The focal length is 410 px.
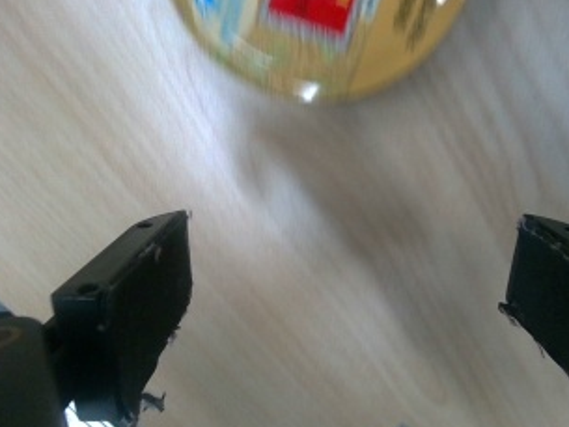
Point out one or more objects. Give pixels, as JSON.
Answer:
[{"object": "tin", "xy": [316, 34]}]

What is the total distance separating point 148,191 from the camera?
0.439 ft

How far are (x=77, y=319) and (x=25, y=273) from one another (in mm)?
111

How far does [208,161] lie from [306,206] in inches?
1.32

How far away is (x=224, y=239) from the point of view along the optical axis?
0.450 feet

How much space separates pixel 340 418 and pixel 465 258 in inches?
3.40

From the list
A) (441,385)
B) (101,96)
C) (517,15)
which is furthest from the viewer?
(441,385)

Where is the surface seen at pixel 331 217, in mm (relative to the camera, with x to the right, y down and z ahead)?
(15, 1, 128)

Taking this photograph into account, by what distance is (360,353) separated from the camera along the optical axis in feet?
0.49

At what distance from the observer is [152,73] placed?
11.8 cm

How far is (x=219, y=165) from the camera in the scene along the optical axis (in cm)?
12.7

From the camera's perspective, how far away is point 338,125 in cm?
11.6

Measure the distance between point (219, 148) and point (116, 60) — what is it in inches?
1.47

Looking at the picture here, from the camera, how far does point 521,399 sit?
147mm

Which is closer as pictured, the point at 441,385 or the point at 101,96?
the point at 101,96

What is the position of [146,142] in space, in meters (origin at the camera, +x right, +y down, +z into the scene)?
(-0.042, -0.022, 0.127)

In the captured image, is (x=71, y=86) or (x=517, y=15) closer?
(x=517, y=15)

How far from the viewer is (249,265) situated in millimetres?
140
